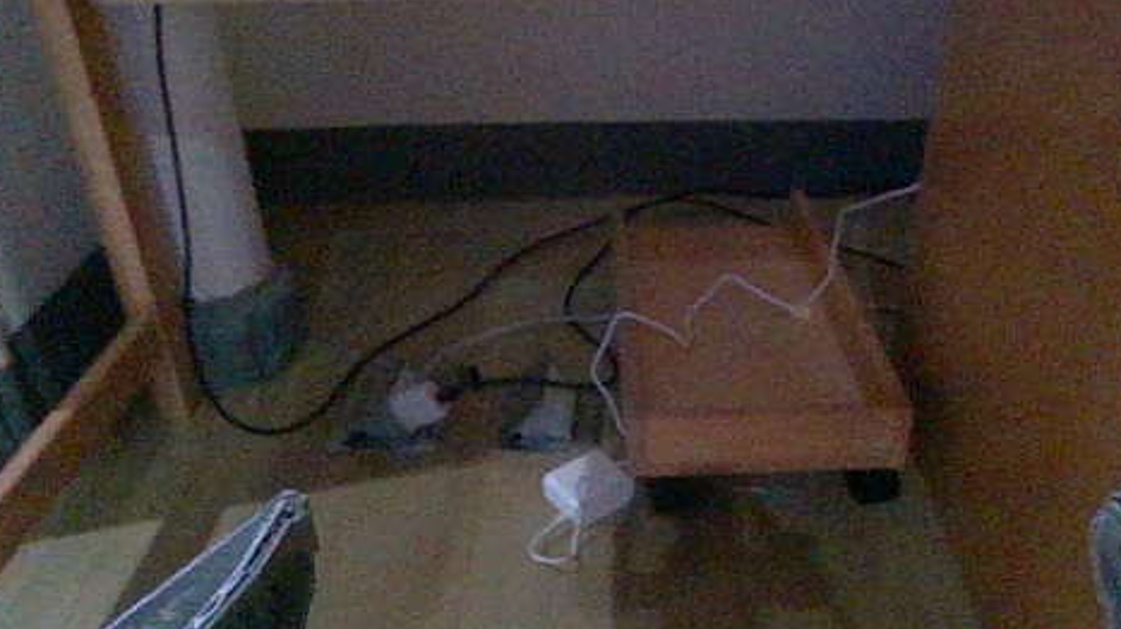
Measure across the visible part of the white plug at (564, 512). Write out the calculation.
Real span ≈ 11.8 cm
Edge pixels: (529, 549), (615, 459)
Apparent span = sqrt((615 - 529)^2 + (549 - 459)^2) = 124 px
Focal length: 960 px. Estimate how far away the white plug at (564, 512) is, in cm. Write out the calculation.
Depth = focal length * real span / apparent span = 960 * 11.8 / 124 = 91.4 cm
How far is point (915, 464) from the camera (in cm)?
90.9
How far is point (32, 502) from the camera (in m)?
0.798
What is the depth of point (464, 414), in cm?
98.3
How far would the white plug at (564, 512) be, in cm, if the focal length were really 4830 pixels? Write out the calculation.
Depth = focal length * real span / apparent span = 4830 * 11.8 / 124 = 459.6 cm
